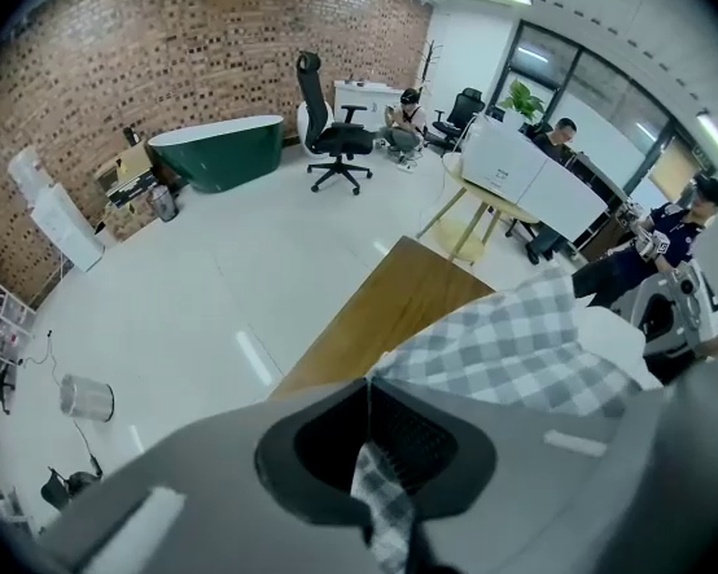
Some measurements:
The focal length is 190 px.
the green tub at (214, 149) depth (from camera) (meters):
1.198
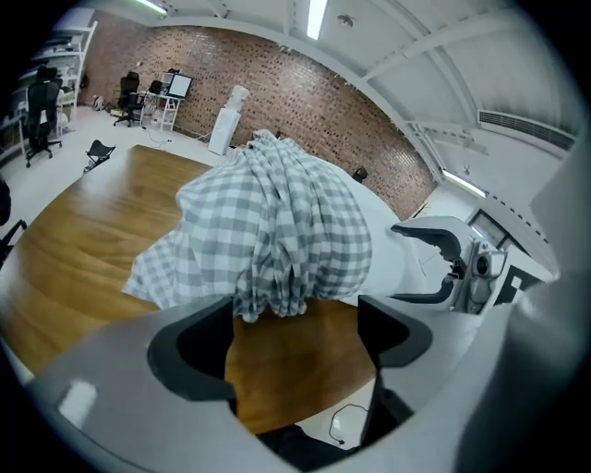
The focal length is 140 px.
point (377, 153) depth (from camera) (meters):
2.642
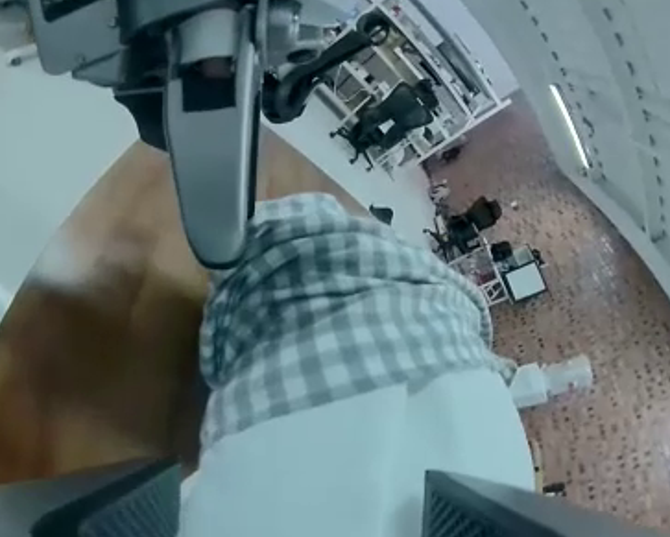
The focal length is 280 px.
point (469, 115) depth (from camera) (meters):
3.482
